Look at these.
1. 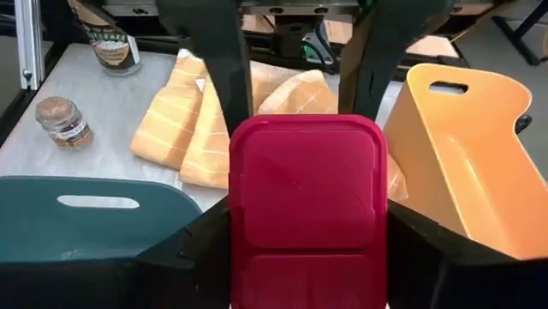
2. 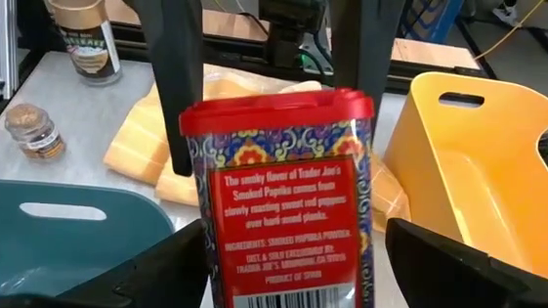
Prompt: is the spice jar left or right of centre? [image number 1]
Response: left

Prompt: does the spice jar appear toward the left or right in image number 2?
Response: left

